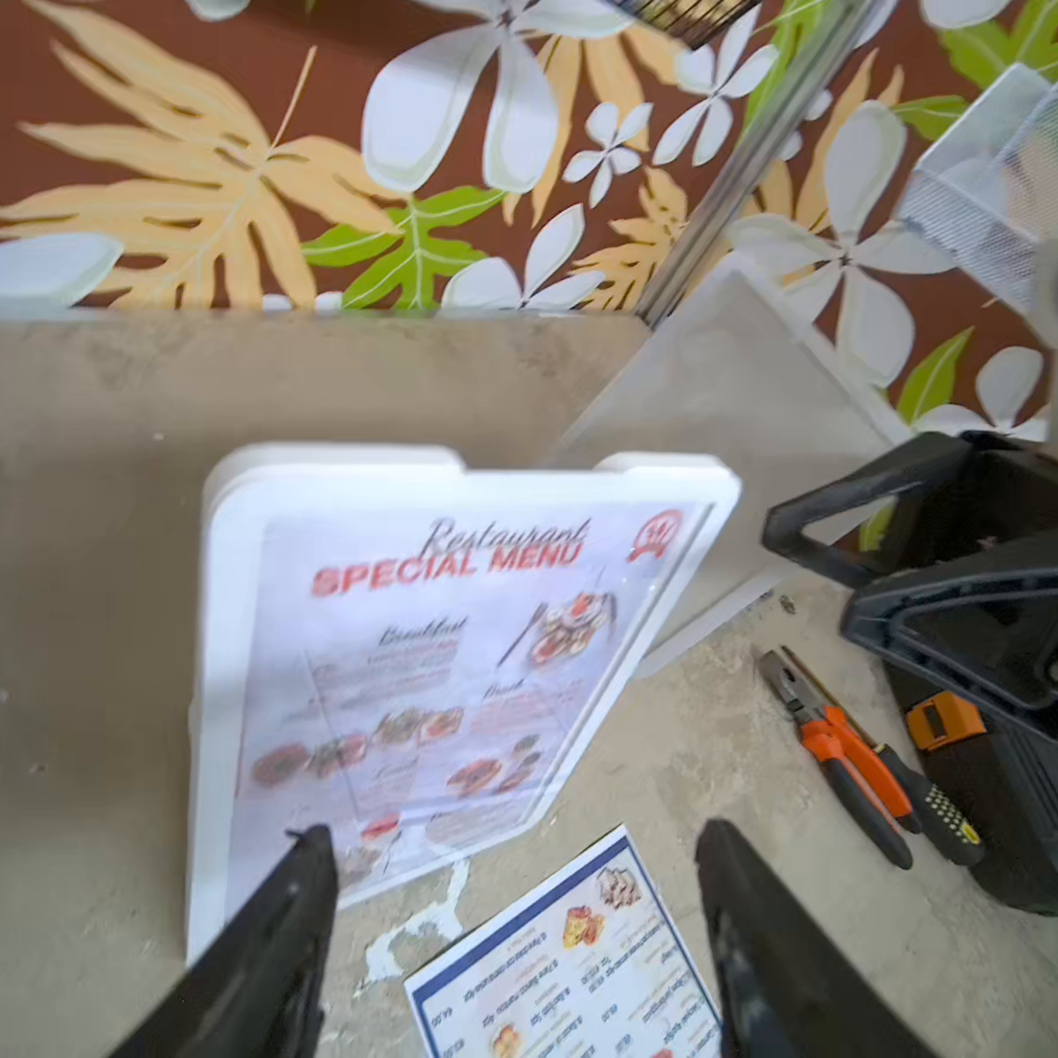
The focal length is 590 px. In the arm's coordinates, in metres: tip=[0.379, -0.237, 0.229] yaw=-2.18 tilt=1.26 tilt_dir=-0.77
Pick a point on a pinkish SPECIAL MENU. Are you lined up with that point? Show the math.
Pinkish SPECIAL MENU: at (443, 659)
Where the gripper would land if lowered straight down: (287, 1013)
Gap right in the picture ≈ 0.002 m
Gap up in the picture ≈ 0.069 m
Picture right, in the arm's axes = (cos(yaw), sin(yaw)) = (cos(-2.18), sin(-2.18)) = (-0.572, -0.820)
Picture up, in the arm's axes = (-sin(yaw), cos(yaw)) = (0.820, -0.572)
Move = gap right · picture right + gap up · picture up = 0.002 · (-0.572, -0.820) + 0.069 · (0.820, -0.572) = (0.055, -0.041) m
Target = tip + move = (0.379, -0.237) + (0.055, -0.041) = (0.434, -0.278) m
Length of the move = √(0.055² + (-0.041)²) = 0.069 m
Lined up (within 0.02 m)? 0.069 ≥ 0.02, so no
